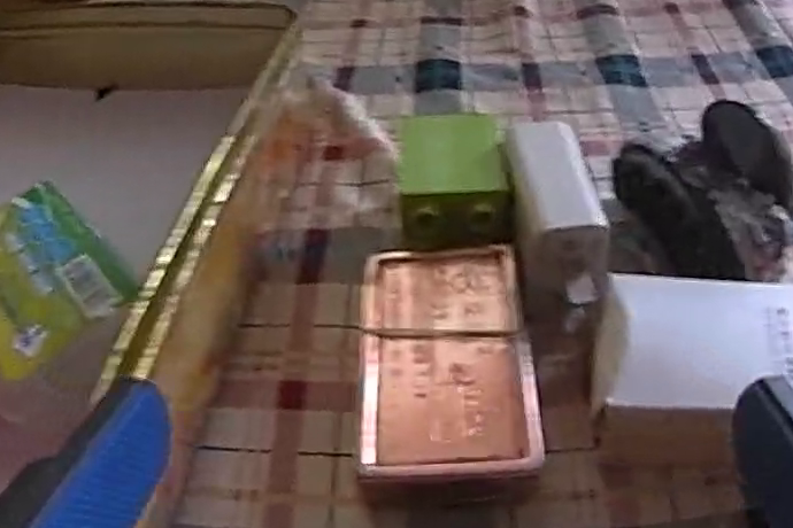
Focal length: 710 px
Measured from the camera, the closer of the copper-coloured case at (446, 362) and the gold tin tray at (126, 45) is the copper-coloured case.
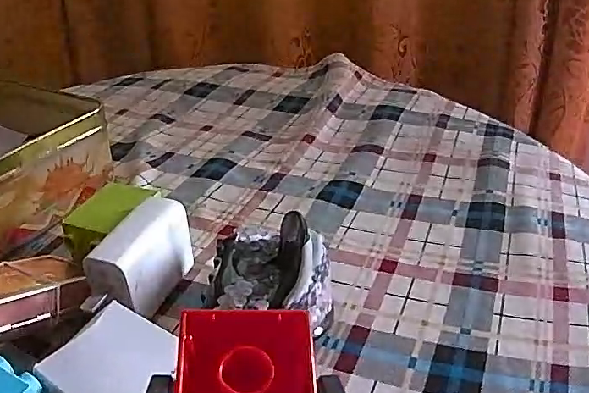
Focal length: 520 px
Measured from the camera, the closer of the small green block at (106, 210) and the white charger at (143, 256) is the white charger.
